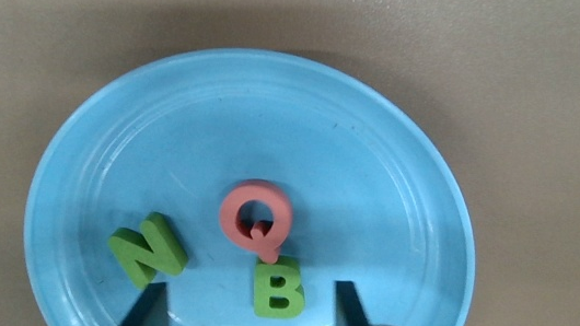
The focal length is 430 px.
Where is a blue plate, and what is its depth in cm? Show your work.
Location: (192, 125)
Endpoints: (25, 228), (470, 228)
Size in the image = 470 - 25 = 445 px
Real size ~ 18.9 cm
Depth = focal length * real size / size in the image = 430 * 18.9 / 445 = 18.3 cm
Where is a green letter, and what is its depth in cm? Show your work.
Location: (279, 294)
Endpoints: (279, 257), (279, 317)
Size in the image = 317 - 257 = 60 px
Real size ~ 2.9 cm
Depth = focal length * real size / size in the image = 430 * 2.9 / 60 = 20.8 cm
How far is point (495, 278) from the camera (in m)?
0.199
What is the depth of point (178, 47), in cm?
18.2
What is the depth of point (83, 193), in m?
0.192
